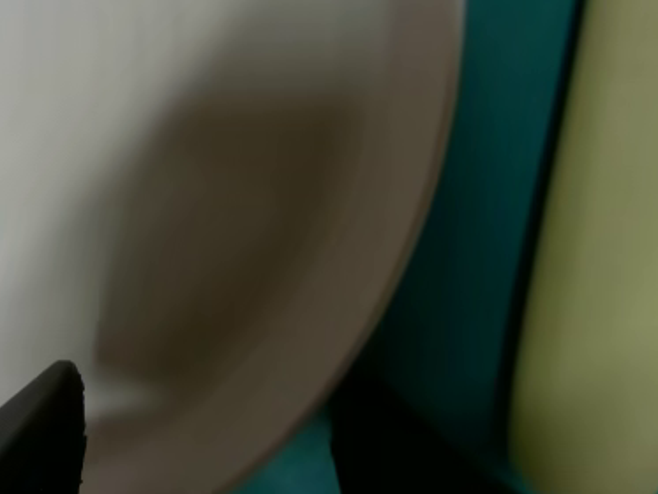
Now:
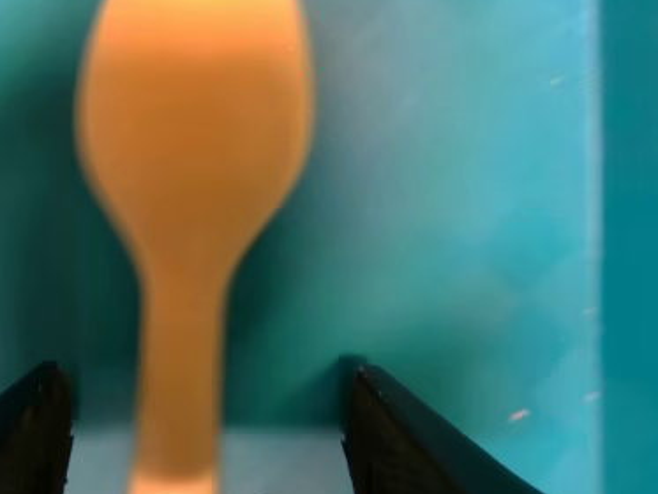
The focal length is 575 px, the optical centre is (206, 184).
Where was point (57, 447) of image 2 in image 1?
on the gripper
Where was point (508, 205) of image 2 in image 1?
out of view
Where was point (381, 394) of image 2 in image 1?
on the gripper
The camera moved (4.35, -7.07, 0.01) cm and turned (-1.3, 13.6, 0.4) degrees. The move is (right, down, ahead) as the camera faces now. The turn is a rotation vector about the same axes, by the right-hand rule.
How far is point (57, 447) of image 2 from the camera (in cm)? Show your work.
Match in image 1: it moves with the camera, so can't triangulate
Depth ≈ 8.9 cm
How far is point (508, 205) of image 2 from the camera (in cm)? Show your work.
Match in image 1: out of view, so can't triangulate
Depth ≈ 9.3 cm
